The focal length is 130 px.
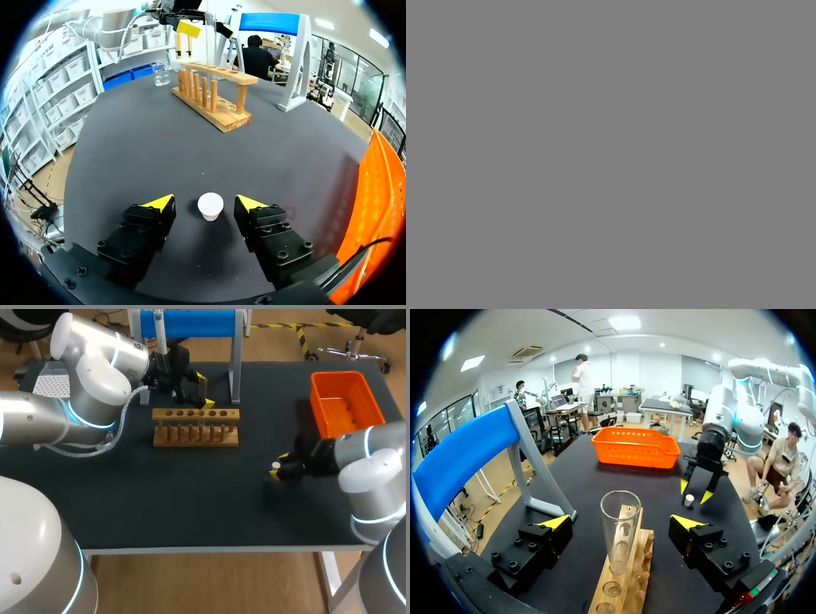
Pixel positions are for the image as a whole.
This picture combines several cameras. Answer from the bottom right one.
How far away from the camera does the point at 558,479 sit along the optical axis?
404mm

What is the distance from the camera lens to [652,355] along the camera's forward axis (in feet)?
11.517

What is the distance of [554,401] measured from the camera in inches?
69.71

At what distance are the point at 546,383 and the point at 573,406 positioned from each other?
4.054ft

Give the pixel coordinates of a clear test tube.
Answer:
(621, 528)

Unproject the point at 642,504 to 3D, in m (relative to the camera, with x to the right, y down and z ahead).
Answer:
(0.057, 0.091, 0.324)

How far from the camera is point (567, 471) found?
0.442 meters

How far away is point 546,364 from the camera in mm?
3855

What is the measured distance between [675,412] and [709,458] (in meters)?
1.424

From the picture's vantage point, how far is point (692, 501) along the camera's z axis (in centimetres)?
29.4

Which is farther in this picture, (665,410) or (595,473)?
(665,410)

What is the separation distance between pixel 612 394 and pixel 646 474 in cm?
394.4

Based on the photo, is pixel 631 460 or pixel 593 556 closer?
pixel 593 556

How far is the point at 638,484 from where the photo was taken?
0.386m

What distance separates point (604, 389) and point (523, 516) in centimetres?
456.8

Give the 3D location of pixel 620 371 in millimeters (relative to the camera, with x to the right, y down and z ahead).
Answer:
(32, -3494, 3995)

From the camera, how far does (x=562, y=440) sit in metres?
2.340

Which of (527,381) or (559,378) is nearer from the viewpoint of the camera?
(527,381)
